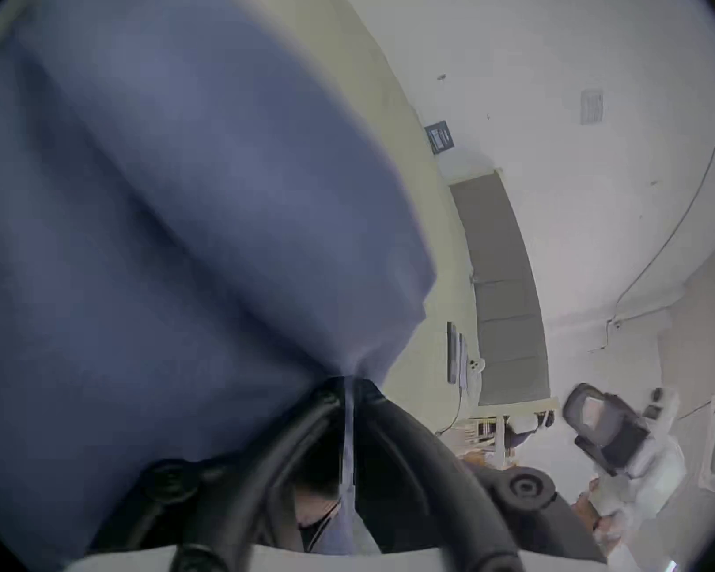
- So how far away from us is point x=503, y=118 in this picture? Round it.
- 36 inches
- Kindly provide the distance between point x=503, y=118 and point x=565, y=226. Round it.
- 47 inches
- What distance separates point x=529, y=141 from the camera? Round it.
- 39 inches
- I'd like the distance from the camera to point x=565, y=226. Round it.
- 60 inches
